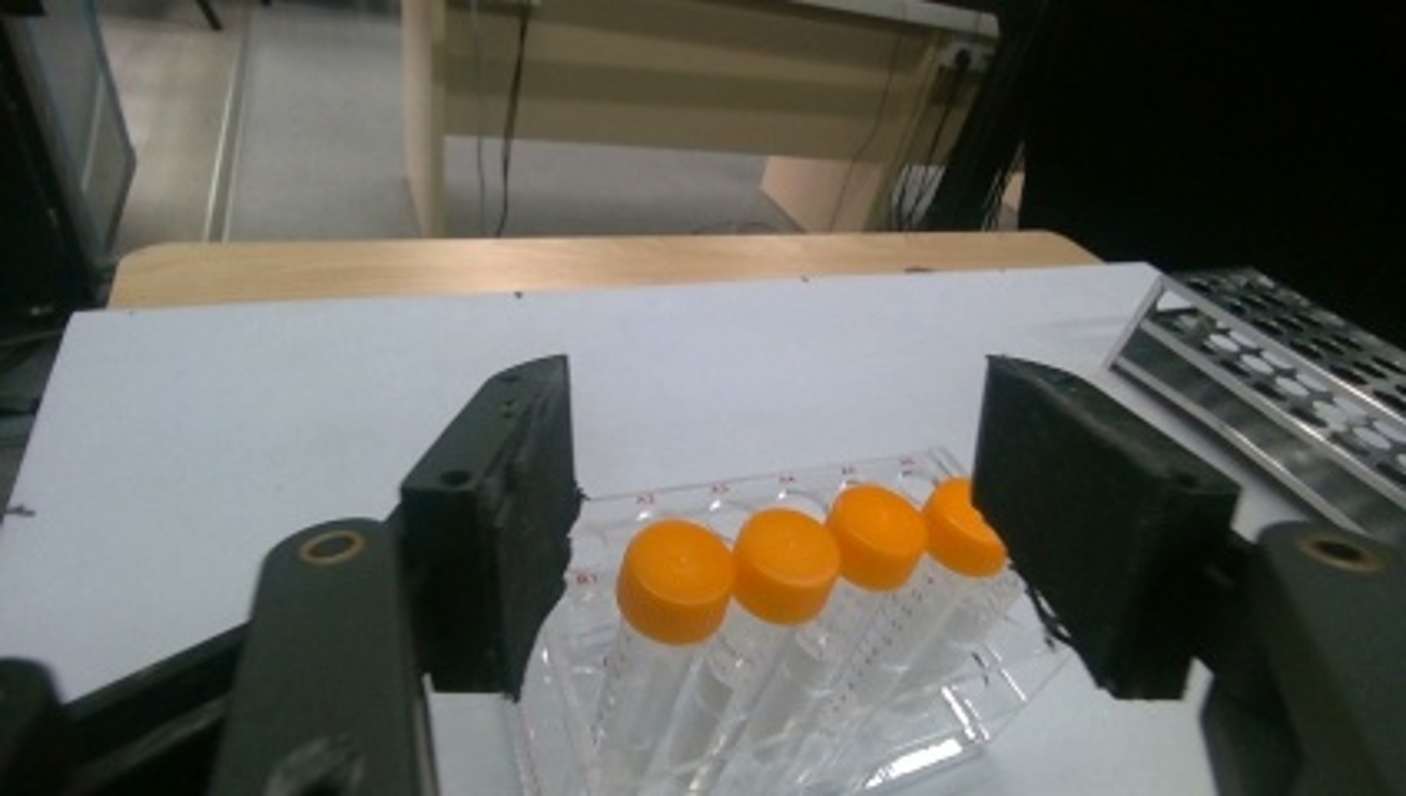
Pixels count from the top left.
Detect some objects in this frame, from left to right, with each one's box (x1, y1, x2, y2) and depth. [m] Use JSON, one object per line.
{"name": "orange capped tube", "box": [594, 521, 736, 793], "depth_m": 0.128}
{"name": "orange capped tube", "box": [657, 507, 839, 793], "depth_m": 0.135}
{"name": "orange capped tube", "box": [746, 484, 925, 743], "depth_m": 0.147}
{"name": "orange capped tube", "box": [836, 478, 1008, 713], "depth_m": 0.157}
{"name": "orange capped tube", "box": [895, 478, 1021, 693], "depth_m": 0.157}

